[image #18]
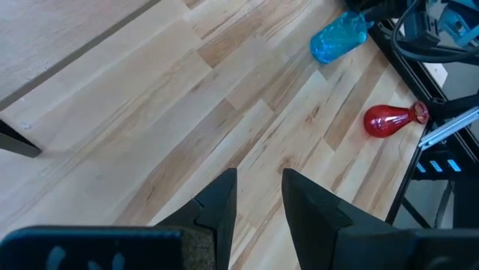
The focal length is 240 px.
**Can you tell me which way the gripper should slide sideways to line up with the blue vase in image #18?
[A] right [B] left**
A

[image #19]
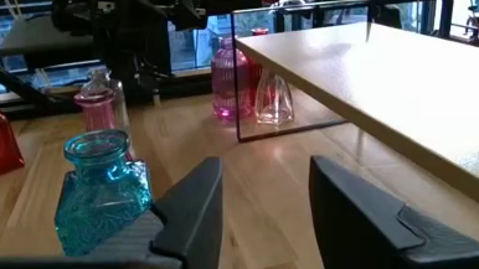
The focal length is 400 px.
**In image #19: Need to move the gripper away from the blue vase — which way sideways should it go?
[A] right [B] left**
A

